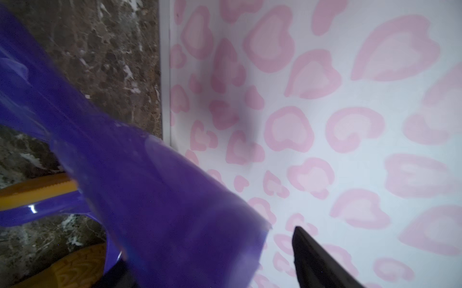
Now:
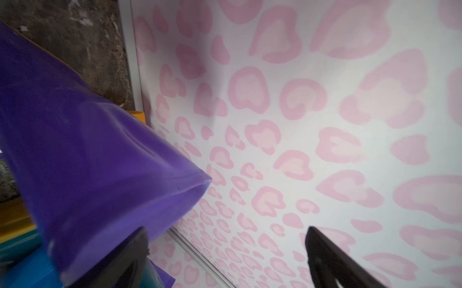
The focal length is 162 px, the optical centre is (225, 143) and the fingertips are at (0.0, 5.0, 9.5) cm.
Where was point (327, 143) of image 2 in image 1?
[398, 174]
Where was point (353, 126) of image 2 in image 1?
[428, 148]
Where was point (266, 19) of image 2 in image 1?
[299, 63]
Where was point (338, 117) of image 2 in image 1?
[404, 140]
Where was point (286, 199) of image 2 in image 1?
[357, 260]
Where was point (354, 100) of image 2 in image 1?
[420, 119]
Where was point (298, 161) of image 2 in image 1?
[363, 202]
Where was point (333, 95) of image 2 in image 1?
[390, 118]
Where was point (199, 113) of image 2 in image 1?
[231, 162]
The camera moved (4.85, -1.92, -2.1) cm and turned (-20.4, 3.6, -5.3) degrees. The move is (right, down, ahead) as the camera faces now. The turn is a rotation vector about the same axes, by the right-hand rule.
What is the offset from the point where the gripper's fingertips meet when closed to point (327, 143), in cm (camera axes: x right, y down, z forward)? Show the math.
Match in image 1: (398, 174)
Lens distortion: small
With the camera's turn undone = (398, 174) rotated by (20.4, -3.6, 5.3) degrees = (374, 130)
Disparity in x = 374 - 327 = 47 px
Pixels from centre = 374 - 225 = 149 px
Depth = (focal length * move right - pixels from centre * move ahead) / disparity = (162 * 4.85 - 149 * (-2.1)) / 47 = (785.7 - (-312.9)) / 47 = 1098.6 / 47 = 23.4 cm
Right of the camera = (x - centre x) * depth / focal length = (327 - 225) * 23.4 / 162 = 14.7 cm
Down from the camera = (y - centre y) * depth / focal length = (143 - 143) * 23.4 / 162 = 0.0 cm
Offset = (right, down, depth) - fingertips = (14.7, 0.0, 23.4) - (0.0, 5.0, 9.5) = (14.7, -5.0, 13.9) cm
Would closing now pinch that exact spot? no
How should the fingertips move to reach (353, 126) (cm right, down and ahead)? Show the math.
Match in image 1: (428, 148)
Lens distortion: small
With the camera's turn undone = (428, 148) rotated by (20.4, -3.6, 5.3) degrees = (411, 108)
Disparity in x = 411 - 353 = 58 px
Pixels from centre = 411 - 225 = 186 px
Depth = (focal length * move right - pixels from centre * move ahead) / disparity = (162 * 4.85 - 186 * (-2.1)) / 58 = (785.7 - (-390.6)) / 58 = 1176.3 / 58 = 20.3 cm
Right of the camera = (x - centre x) * depth / focal length = (353 - 225) * 20.3 / 162 = 16.0 cm
Down from the camera = (y - centre y) * depth / focal length = (126 - 143) * 20.3 / 162 = -2.1 cm
Offset = (right, down, depth) - fingertips = (16.0, -2.1, 20.3) - (0.0, 5.0, 9.5) = (16.0, -7.1, 10.8) cm
Would closing now pinch that exact spot? no
